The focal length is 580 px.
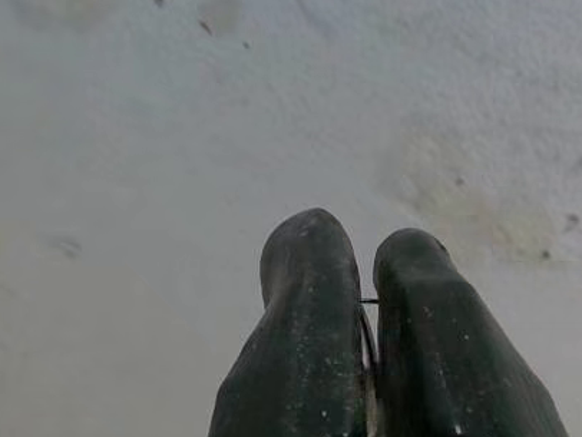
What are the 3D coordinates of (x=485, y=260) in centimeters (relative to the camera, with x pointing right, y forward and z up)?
(10.6, 31.3, -2.3)

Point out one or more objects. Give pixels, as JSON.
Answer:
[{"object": "key ring", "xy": [366, 320]}]

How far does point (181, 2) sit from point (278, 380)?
282 millimetres

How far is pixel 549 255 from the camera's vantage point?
1.001 feet

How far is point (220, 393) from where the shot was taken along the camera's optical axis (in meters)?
0.07

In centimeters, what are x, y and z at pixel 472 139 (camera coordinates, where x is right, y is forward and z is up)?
(9.4, 29.8, 4.1)

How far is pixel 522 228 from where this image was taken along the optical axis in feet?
1.00

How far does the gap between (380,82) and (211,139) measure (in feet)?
0.32

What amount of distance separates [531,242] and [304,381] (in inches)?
10.84

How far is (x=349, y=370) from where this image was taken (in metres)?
0.07

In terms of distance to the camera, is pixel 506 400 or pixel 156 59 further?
pixel 156 59

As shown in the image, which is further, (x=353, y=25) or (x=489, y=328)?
(x=353, y=25)

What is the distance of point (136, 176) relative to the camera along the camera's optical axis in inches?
13.31

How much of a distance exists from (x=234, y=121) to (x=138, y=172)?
0.07 m

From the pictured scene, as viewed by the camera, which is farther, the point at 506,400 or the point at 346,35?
the point at 346,35

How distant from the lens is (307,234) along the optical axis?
9.3 cm

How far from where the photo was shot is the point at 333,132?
1.018 feet

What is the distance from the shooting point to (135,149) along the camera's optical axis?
1.093ft
